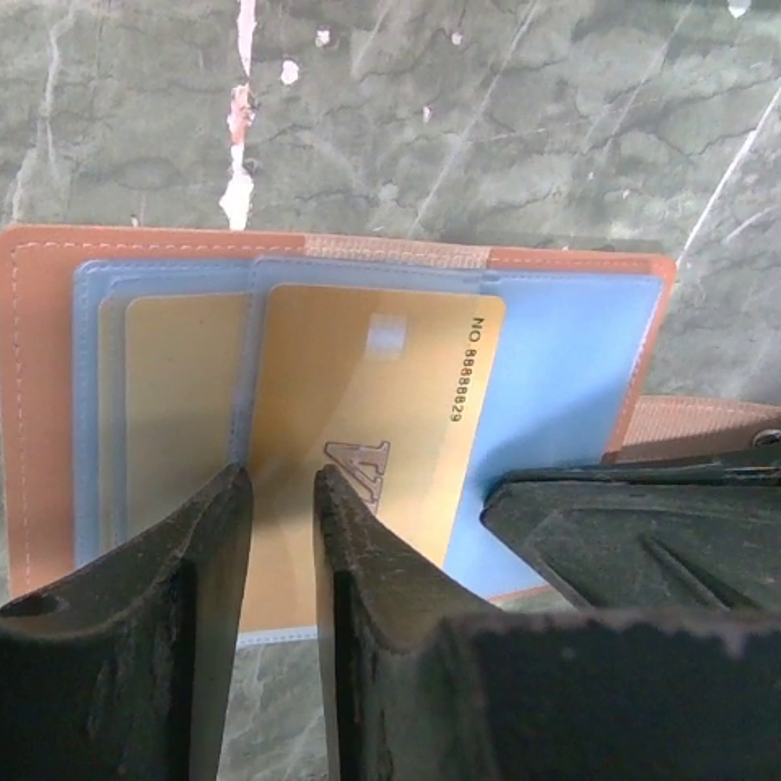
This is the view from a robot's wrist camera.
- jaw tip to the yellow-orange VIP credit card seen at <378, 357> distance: 0.034 metres
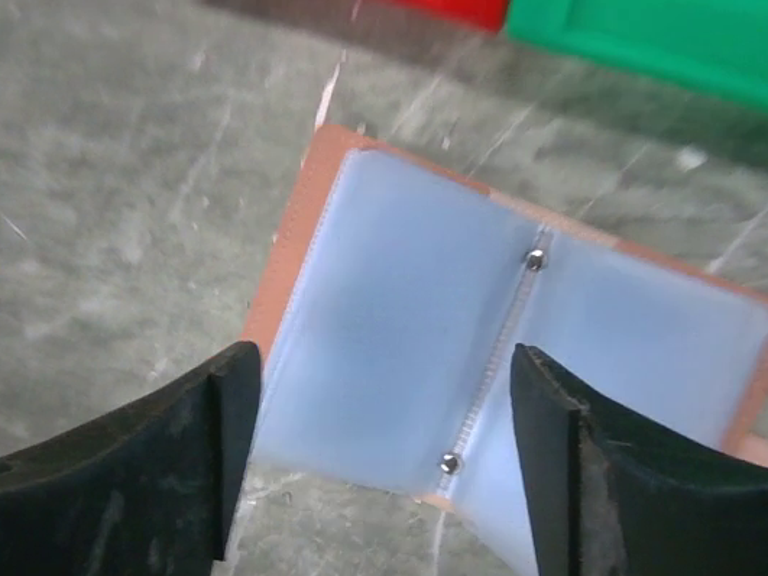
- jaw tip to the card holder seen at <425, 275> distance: 0.051 metres
